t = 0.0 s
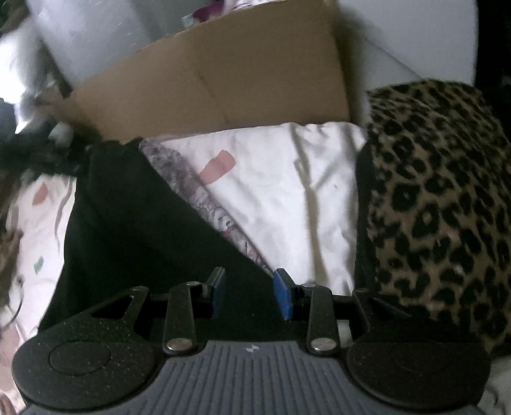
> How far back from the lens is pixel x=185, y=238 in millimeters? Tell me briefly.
Around 298 millimetres.
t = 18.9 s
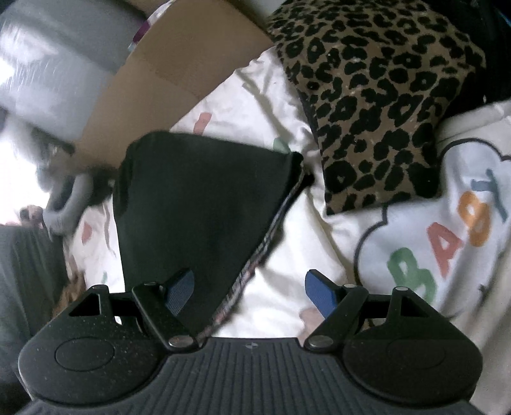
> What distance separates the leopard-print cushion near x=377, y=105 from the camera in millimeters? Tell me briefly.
About 168 millimetres.
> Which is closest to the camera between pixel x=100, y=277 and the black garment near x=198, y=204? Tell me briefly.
Should be the black garment near x=198, y=204.
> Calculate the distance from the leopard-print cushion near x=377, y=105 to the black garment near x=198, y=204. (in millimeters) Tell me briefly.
Approximately 260 millimetres.
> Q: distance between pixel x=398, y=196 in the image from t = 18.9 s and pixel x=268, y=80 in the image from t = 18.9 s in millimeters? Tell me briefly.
Approximately 280 millimetres.
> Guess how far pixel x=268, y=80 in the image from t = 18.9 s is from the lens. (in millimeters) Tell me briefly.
I'd say 328 millimetres.
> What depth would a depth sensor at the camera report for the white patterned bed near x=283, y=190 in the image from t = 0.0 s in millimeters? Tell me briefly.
300 millimetres, roughly.
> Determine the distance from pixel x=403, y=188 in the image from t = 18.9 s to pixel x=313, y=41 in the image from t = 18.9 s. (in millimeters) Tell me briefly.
I get 174 millimetres.
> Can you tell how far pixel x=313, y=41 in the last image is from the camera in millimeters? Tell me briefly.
Looks like 192 millimetres.
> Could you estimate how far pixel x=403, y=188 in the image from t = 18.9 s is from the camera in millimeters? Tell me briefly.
It's about 147 millimetres away.
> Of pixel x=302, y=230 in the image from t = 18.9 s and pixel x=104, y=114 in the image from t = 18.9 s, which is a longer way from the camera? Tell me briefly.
Pixel x=104, y=114 in the image from t = 18.9 s is further away.
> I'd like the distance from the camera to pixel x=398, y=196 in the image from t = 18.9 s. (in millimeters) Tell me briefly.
149 millimetres, roughly.
